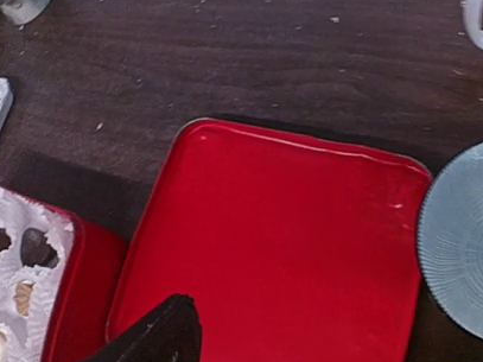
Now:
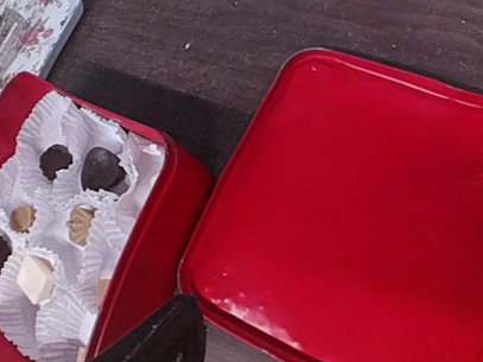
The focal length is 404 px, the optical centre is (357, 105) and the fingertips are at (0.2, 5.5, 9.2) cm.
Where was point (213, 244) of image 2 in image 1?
[131, 306]
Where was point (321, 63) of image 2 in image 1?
[209, 131]
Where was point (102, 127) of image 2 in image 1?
[32, 209]
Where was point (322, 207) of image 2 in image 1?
[220, 264]
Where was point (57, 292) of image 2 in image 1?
[11, 360]
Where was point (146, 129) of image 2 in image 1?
[62, 210]
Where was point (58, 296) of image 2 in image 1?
out of view
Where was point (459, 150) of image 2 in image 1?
[339, 198]
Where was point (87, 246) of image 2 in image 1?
[29, 316]
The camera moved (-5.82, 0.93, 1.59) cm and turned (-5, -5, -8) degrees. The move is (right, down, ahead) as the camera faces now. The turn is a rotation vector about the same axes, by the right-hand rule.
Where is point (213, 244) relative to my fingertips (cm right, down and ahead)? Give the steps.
Same point in image 1: (131, 306)
Lens distortion: too large to triangulate
Depth ≈ 22.4 cm
Right of the camera ≈ -8.7 cm
Down from the camera ≈ 8.4 cm
From the fingertips = (right, down, depth) - fingertips = (-8.7, 8.4, 22.4) - (0.2, 5.5, 9.2) = (-8.9, 2.9, 13.2) cm
Between the fingers? no
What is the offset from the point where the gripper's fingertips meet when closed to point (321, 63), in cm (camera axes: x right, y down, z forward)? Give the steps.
Same point in image 1: (209, 131)
Lens distortion: too large to triangulate
Depth ≈ 27.4 cm
Right of the camera = (x - centre x) × depth / focal length = (321 - 357) × 27.4 / 404 = -2.4 cm
Down from the camera = (y - centre y) × depth / focal length = (63 - 105) × 27.4 / 404 = -2.8 cm
From the fingertips = (right, down, depth) - fingertips = (-2.4, -2.8, 27.4) - (0.2, 5.5, 9.2) = (-2.6, -8.3, 18.2) cm
Between the fingers? no
